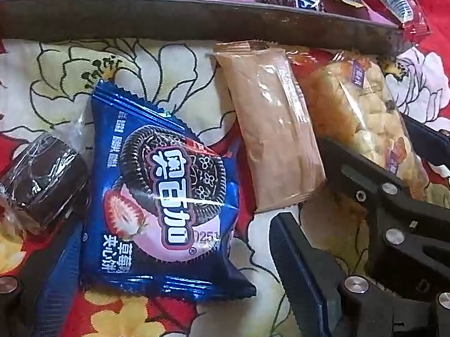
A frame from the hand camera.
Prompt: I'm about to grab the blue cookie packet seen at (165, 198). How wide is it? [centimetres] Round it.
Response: I'd put it at 5 centimetres.

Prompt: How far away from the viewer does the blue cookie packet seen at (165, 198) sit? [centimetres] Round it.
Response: 11 centimetres or so.

